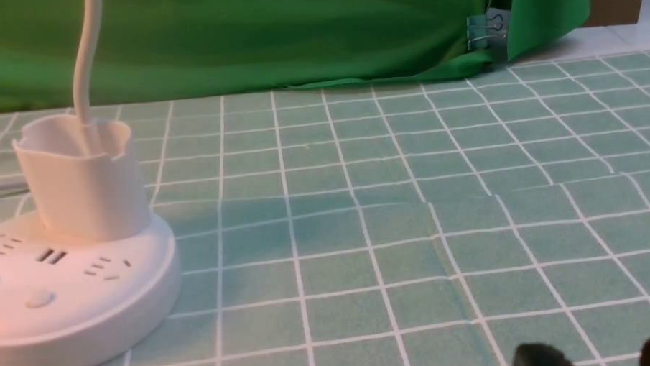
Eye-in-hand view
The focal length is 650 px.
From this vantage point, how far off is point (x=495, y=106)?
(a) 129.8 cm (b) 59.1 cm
b
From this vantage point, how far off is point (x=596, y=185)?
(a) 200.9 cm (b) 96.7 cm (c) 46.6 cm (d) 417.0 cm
c
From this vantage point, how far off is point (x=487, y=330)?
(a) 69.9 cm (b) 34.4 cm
b
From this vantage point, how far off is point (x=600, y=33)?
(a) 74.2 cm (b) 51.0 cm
a
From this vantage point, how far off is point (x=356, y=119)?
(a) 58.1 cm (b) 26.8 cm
a
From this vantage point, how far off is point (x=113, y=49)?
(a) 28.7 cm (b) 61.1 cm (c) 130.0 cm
b
